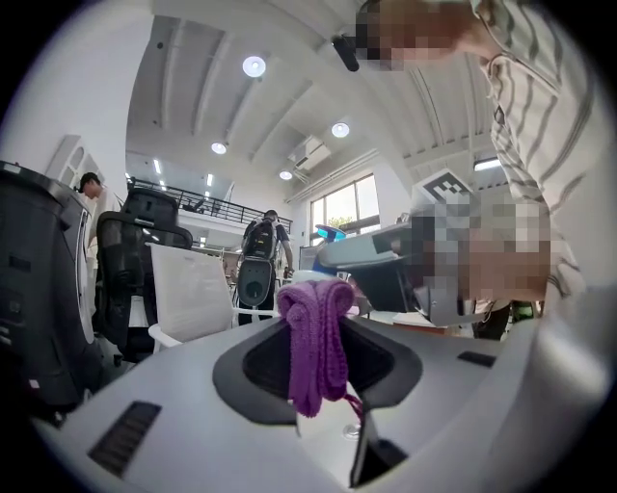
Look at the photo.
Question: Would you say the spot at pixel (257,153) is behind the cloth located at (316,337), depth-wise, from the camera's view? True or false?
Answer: true

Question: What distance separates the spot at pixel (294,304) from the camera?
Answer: Depth: 8.7 cm.

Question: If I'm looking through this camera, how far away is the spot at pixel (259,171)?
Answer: Somewhere near 592.1 cm.

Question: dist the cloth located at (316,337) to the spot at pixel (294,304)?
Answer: Close to 2.4 cm.

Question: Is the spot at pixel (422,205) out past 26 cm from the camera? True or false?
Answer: false

